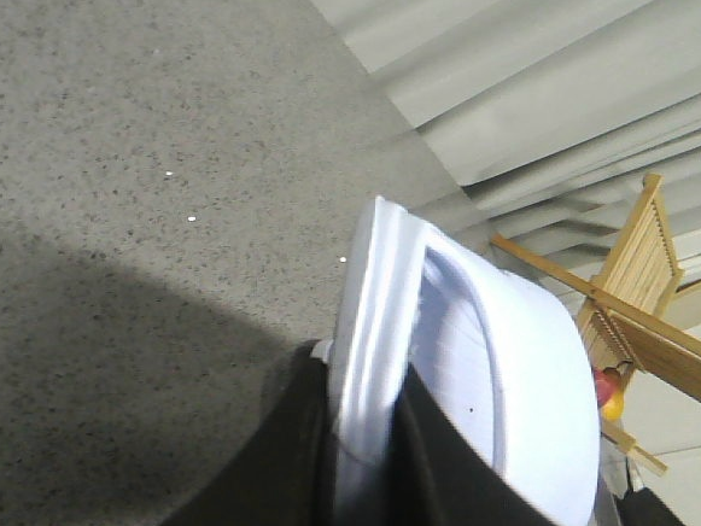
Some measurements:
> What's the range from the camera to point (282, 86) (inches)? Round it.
19
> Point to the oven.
oven not found
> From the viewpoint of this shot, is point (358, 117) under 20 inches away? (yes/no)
no
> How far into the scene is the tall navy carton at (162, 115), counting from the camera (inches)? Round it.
not in frame
